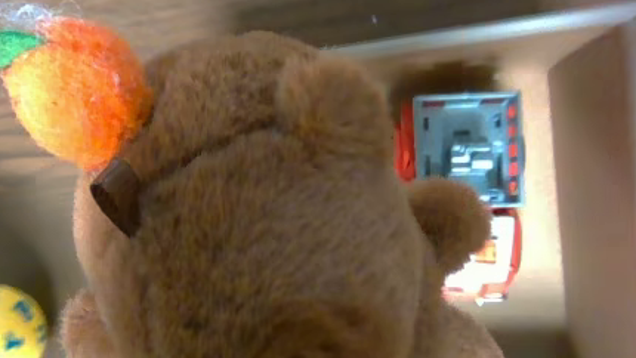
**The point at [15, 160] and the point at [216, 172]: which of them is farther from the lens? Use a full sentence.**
Between the point at [216, 172] and the point at [15, 160], the one that lies farther from the camera is the point at [15, 160].

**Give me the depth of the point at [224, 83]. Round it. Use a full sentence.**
The distance from the camera to the point at [224, 83] is 0.08 m.

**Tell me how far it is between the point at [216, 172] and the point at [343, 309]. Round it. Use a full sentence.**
The straight-line distance between the point at [216, 172] and the point at [343, 309] is 0.03 m.

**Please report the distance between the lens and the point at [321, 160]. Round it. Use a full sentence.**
The estimated depth of the point at [321, 160] from the camera is 0.07 m.

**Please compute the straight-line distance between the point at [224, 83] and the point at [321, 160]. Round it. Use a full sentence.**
The 3D distance between the point at [224, 83] and the point at [321, 160] comes to 0.02 m.

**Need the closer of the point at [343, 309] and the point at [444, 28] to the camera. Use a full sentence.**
Looking at the point at [343, 309] and the point at [444, 28], what sits nearer the lens is the point at [343, 309].

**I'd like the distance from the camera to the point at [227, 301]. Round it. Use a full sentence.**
The camera sees the point at [227, 301] at a depth of 0.06 m.

